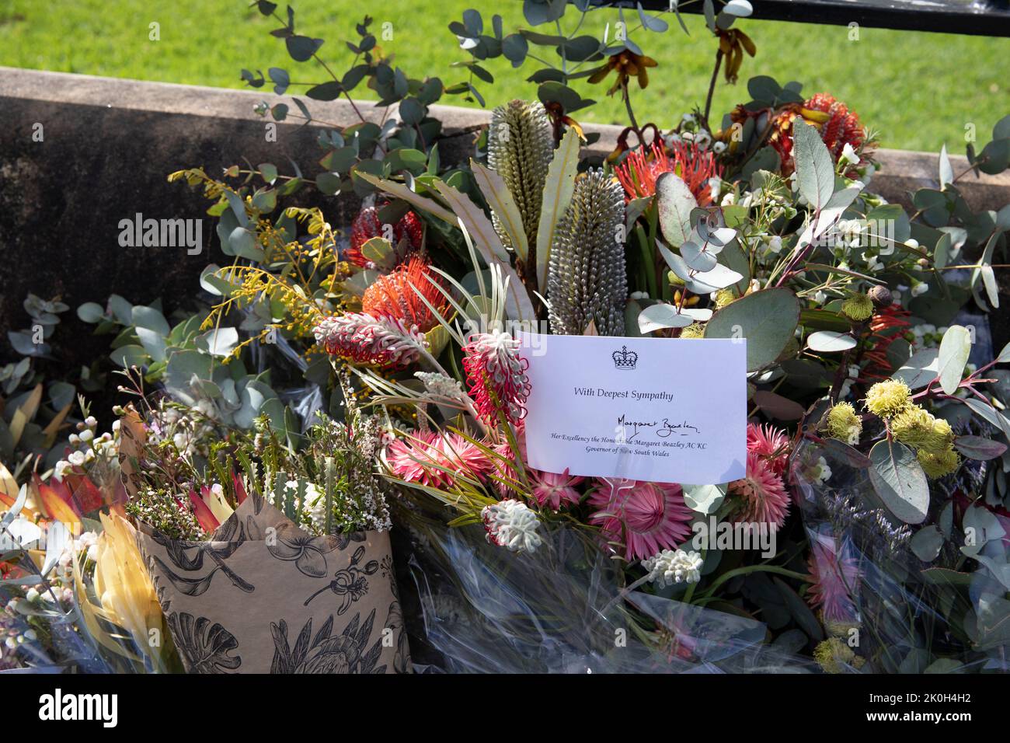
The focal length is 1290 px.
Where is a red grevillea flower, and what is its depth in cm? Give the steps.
Pixel: (370, 339)
Edge pixels: (312, 329), (423, 347)
Apparent span = √((423 − 312)² + (347 − 329)²) = 112 px
True span ≈ 7.9 cm
Depth = focal length × true span ÷ apparent span = 1290 × 7.9 ÷ 112 = 91.0 cm
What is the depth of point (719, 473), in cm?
85.1
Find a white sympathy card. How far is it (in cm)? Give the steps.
Pixel: (637, 406)
Edge pixels: (528, 399), (744, 416)
Apparent span = √((744 − 528)² + (416 − 399)²) = 217 px
True span ≈ 14.6 cm
Depth = focal length × true span ÷ apparent span = 1290 × 14.6 ÷ 217 = 86.8 cm
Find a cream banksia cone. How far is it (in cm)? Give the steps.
Pixel: (590, 261)
Edge pixels: (582, 333), (596, 170)
Apparent span = √((596 − 582)² + (333 − 170)²) = 164 px
True span ≈ 11.5 cm
Depth = focal length × true span ÷ apparent span = 1290 × 11.5 ÷ 164 = 90.5 cm
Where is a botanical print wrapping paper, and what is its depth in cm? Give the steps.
Pixel: (279, 597)
Edge pixels: (151, 577), (402, 617)
Apparent span = √((402 − 151)² + (617 − 577)²) = 254 px
True span ≈ 17.3 cm
Depth = focal length × true span ÷ apparent span = 1290 × 17.3 ÷ 254 = 87.9 cm
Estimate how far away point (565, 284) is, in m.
0.906
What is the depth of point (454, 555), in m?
0.915
